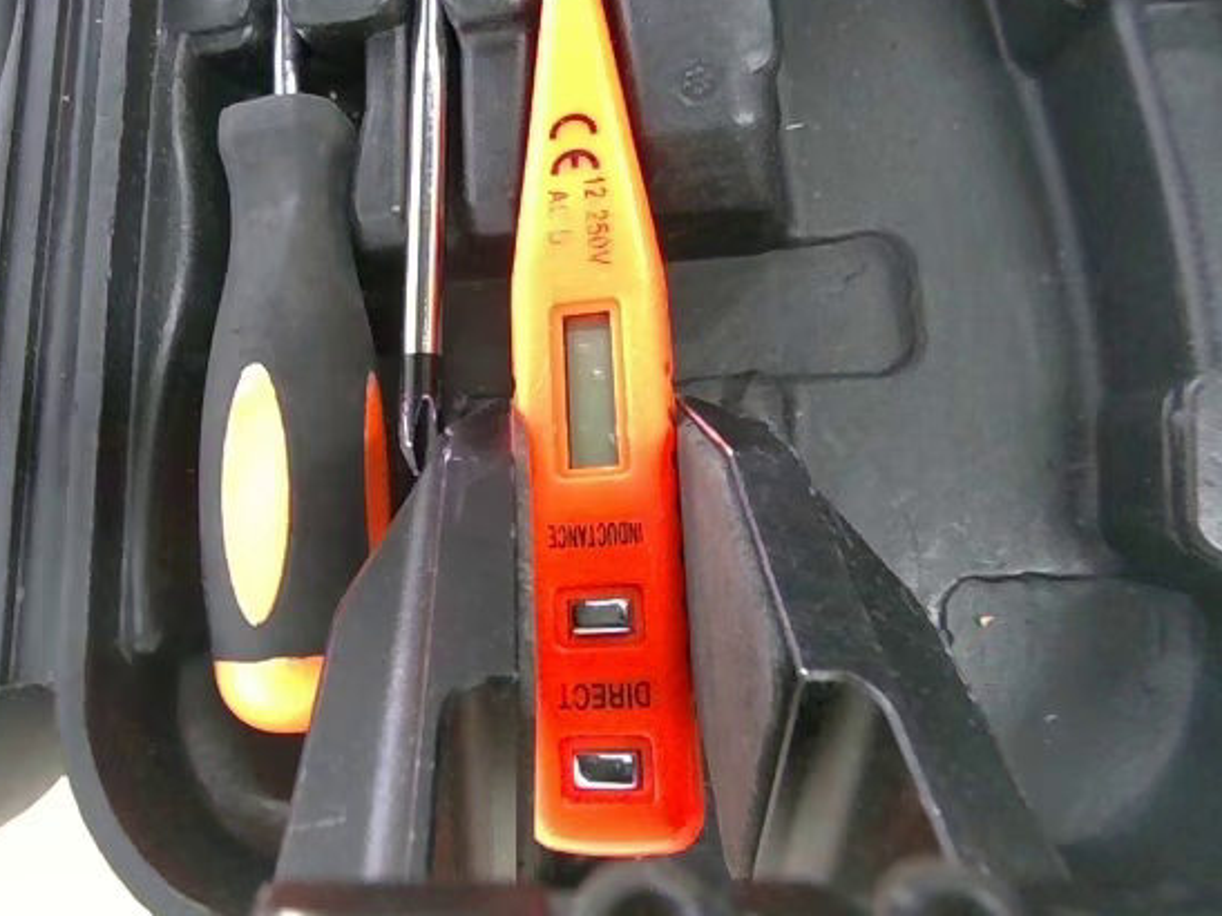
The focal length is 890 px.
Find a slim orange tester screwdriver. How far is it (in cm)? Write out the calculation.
Pixel: (581, 383)
Endpoints: (514, 354), (668, 347)
Size in the image = sqrt((668 - 514)^2 + (354 - 347)^2) = 154 px
Real size: about 1.7 cm
Depth = focal length * real size / size in the image = 890 * 1.7 / 154 = 9.8 cm
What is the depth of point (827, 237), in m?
0.117
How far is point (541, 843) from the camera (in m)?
0.086
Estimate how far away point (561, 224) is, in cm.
10.0
